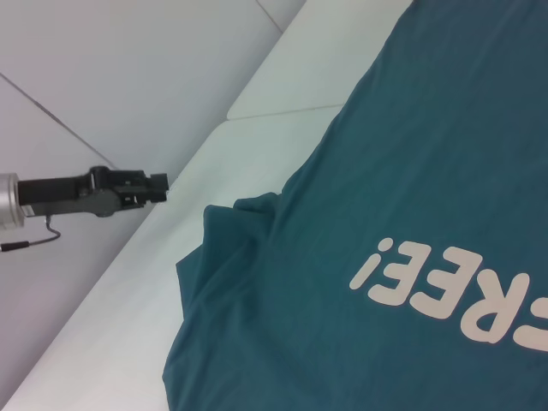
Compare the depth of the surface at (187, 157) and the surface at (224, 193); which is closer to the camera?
surface at (224, 193)
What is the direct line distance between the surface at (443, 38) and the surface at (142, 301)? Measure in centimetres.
47.3
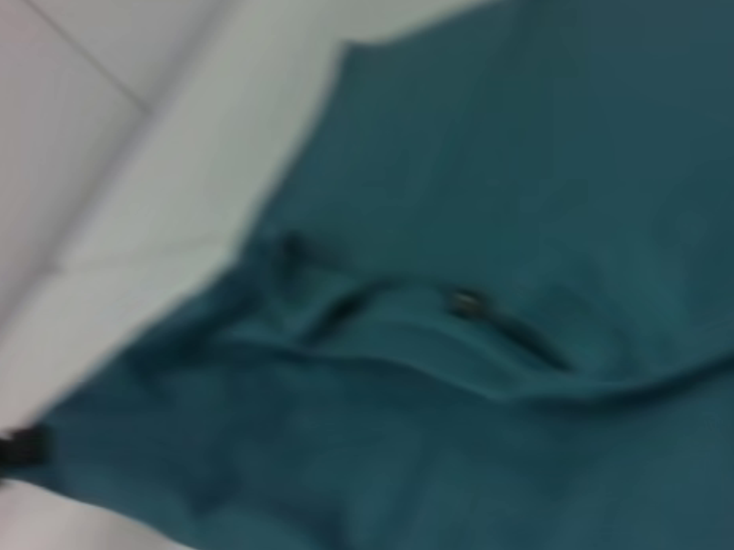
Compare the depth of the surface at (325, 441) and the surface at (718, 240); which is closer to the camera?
surface at (718, 240)
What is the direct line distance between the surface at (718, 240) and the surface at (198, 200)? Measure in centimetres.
52.0
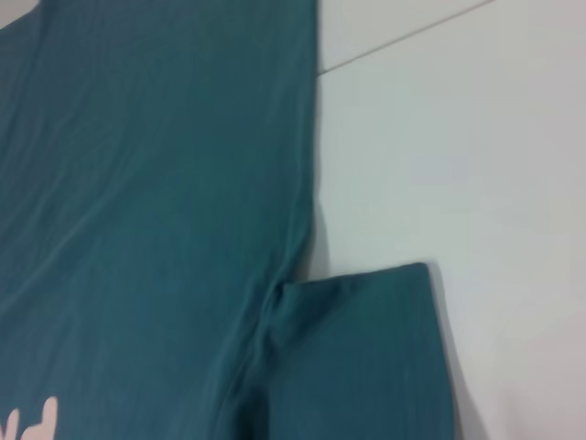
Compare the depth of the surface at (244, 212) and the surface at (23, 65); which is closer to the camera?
surface at (244, 212)
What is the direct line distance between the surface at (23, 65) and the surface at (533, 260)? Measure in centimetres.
58.1
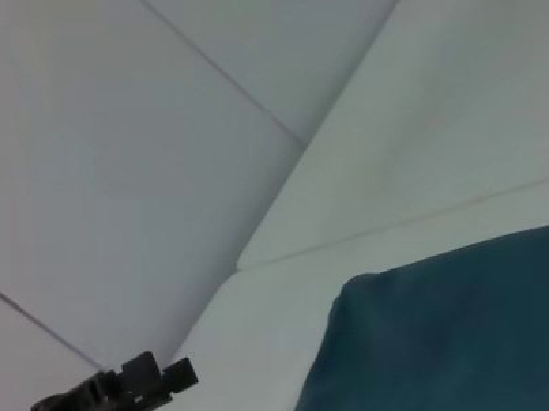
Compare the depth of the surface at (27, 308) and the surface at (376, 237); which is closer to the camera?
surface at (376, 237)
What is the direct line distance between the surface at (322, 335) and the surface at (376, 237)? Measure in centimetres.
10.5
